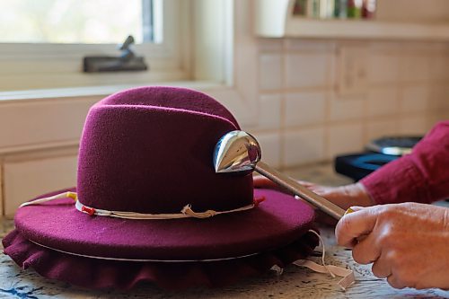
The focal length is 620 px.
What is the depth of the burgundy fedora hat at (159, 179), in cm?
60.8
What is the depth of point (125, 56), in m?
1.08
